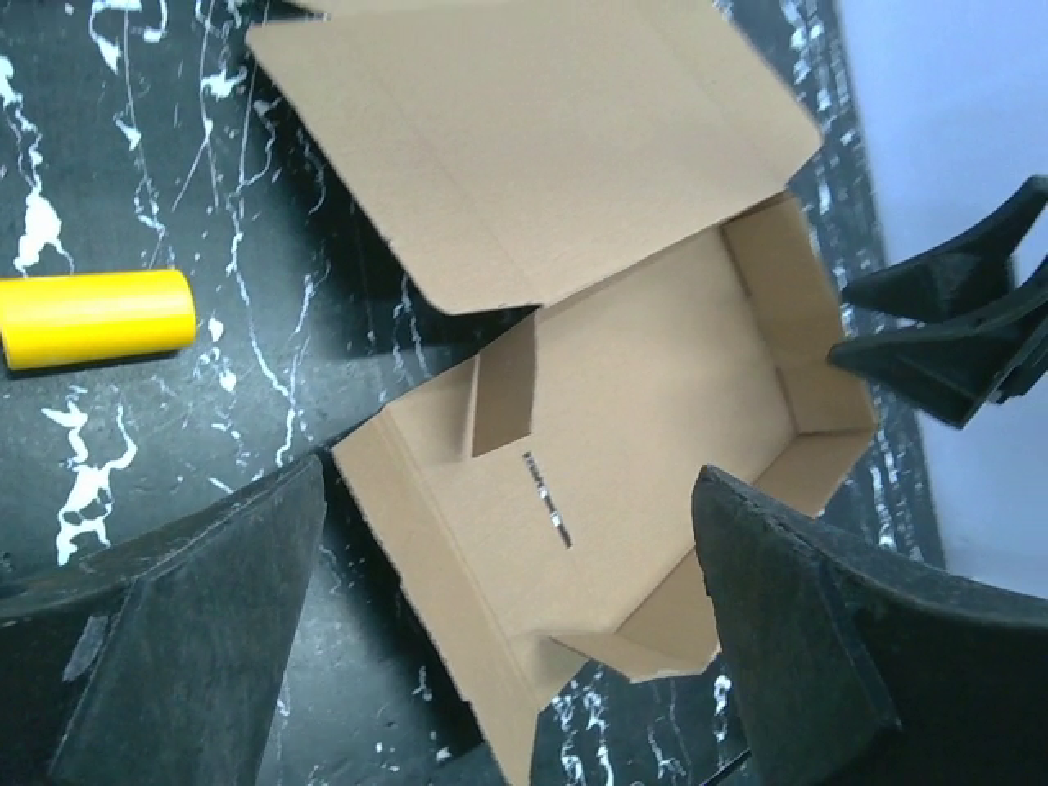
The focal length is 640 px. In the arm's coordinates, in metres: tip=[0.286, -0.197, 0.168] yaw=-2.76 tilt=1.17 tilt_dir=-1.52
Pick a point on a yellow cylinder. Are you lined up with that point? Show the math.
Yellow cylinder: pixel (59, 320)
Where the gripper would land if it went straight down: (284, 493)
Offset right in the image: about -0.086 m
Offset up in the image: about 0.054 m
Image right, in the arm's axes = (cos(yaw), sin(yaw)) = (cos(-2.76), sin(-2.76)) = (-0.928, -0.372)
Image up, in the arm's axes = (-sin(yaw), cos(yaw)) = (0.372, -0.928)
Move = offset right * image right + offset up * image up = -0.086 * (-0.928, -0.372) + 0.054 * (0.372, -0.928) = (0.100, -0.018) m
Target = tip + move = (0.286, -0.197) + (0.100, -0.018) = (0.386, -0.215) m
Distance to move = sqrt(0.100^2 + (-0.018)^2) = 0.102 m
Lined up (within 0.02 m)? 0.102 >= 0.02, so no
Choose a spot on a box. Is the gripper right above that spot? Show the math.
Box: pixel (583, 159)
Where the gripper would land if it went straight down: (284, 493)
Offset right in the image: about 0.131 m
Offset up in the image: about 0.179 m
Image right, in the arm's axes = (cos(yaw), sin(yaw)) = (cos(-2.76), sin(-2.76)) = (-0.928, -0.372)
Image up, in the arm's axes = (-sin(yaw), cos(yaw)) = (0.372, -0.928)
Move = offset right * image right + offset up * image up = 0.131 * (-0.928, -0.372) + 0.179 * (0.372, -0.928) = (-0.055, -0.215) m
Target = tip + move = (0.286, -0.197) + (-0.055, -0.215) = (0.231, -0.412) m
Distance to move = sqrt((-0.055)^2 + (-0.215)^2) = 0.222 m
Lined up (within 0.02 m)? 0.222 >= 0.02, so no
